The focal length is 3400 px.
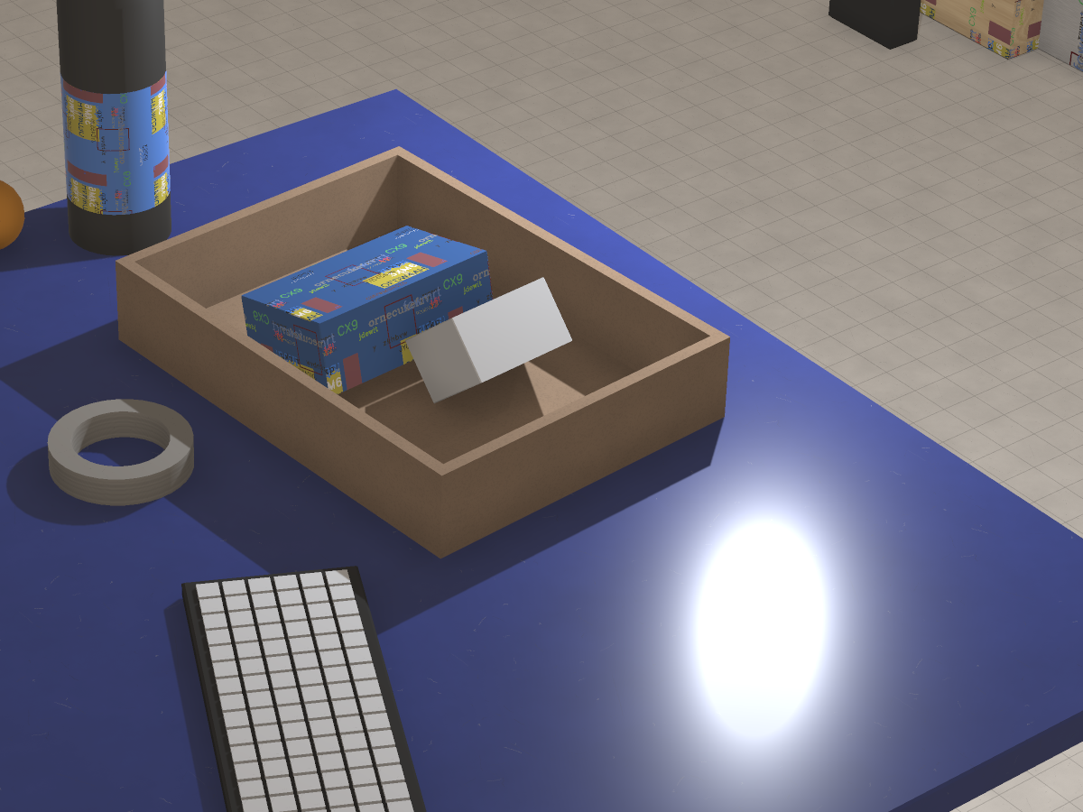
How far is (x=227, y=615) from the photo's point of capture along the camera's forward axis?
2.448m

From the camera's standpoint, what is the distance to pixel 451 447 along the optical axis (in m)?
2.658

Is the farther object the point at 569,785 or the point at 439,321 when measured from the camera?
the point at 439,321

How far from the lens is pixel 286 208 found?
2834mm

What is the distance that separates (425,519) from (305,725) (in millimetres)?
248

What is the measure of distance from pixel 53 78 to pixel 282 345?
218.5 cm

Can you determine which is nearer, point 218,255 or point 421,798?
point 421,798

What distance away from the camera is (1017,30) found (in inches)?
192.97

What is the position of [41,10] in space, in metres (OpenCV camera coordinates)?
(-0.729, -0.577, 4.966)

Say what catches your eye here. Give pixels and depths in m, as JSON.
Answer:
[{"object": "box", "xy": [366, 305], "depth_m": 2.676}]

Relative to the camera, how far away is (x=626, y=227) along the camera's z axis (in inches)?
176.69

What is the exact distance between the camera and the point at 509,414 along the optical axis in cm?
269.9

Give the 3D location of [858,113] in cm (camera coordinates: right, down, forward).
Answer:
(44.5, -41.1, 477.5)

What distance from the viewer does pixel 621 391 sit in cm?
260.3

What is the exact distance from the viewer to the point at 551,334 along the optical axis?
8.843 ft

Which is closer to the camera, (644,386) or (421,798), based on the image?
(421,798)

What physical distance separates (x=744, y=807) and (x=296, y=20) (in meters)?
2.827

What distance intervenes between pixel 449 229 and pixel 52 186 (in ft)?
5.761
